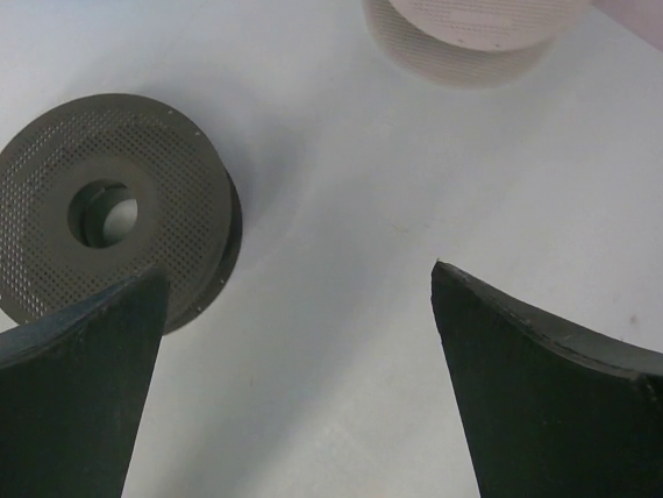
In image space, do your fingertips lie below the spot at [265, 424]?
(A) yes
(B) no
(B) no
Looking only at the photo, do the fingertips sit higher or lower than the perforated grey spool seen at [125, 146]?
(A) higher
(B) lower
(B) lower
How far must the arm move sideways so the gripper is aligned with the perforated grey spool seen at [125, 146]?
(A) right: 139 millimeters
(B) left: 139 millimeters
(B) left: 139 millimeters
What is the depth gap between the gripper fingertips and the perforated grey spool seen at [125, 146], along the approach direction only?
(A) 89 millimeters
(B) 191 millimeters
(B) 191 millimeters
